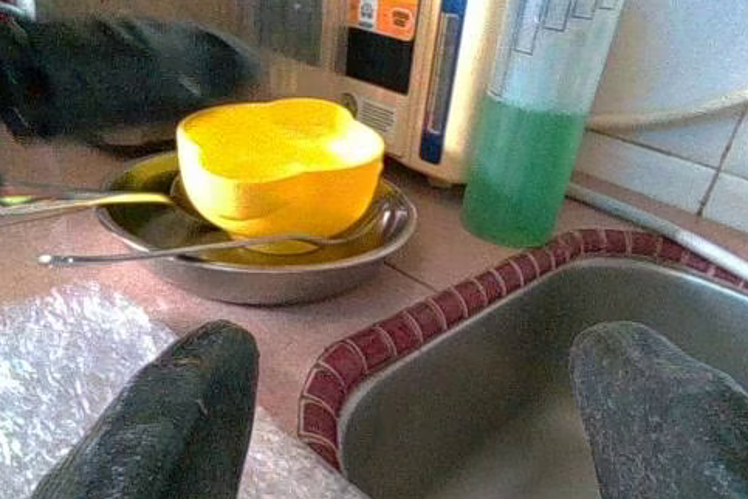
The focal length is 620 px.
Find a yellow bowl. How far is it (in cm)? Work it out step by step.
Location: (264, 196)
Endpoints: (180, 167), (381, 167)
Span in the image = 381 − 180 = 201 px
Real span ≈ 9.9 cm
Distance = focal length × real span / span in the image = 620 × 9.9 / 201 = 30.5 cm
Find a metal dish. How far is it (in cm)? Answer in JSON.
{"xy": [236, 276], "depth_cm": 26.6}
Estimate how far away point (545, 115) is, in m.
0.341
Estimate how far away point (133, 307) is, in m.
0.246
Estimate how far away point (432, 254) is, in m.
0.363
